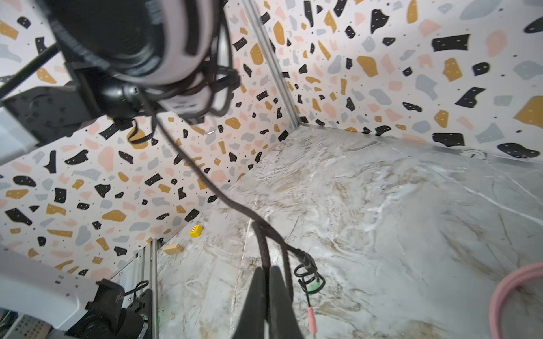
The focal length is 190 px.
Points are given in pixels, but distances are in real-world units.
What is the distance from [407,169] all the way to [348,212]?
164 mm

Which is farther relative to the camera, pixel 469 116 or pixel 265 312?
pixel 469 116

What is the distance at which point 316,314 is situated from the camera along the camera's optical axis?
0.31m

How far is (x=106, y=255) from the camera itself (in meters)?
0.65

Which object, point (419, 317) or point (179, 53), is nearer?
point (179, 53)

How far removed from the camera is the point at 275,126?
837 millimetres

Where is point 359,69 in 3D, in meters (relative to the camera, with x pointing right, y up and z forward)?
(0.243, 0.243, 0.501)

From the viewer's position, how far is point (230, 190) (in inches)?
27.79

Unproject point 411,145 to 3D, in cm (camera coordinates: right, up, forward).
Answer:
(35.7, 5.1, 47.1)

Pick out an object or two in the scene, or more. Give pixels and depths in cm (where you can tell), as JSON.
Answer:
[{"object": "black cable", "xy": [221, 195]}, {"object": "plugs", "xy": [312, 321], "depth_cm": 30.0}]

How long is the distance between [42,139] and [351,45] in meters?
0.60

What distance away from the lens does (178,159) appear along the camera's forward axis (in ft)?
2.25

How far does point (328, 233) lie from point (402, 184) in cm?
18.6

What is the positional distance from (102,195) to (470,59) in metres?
0.95

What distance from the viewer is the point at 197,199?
2.471 ft

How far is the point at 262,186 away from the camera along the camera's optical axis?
2.059 feet

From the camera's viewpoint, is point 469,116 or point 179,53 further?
point 469,116

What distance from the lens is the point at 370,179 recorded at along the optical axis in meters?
0.45
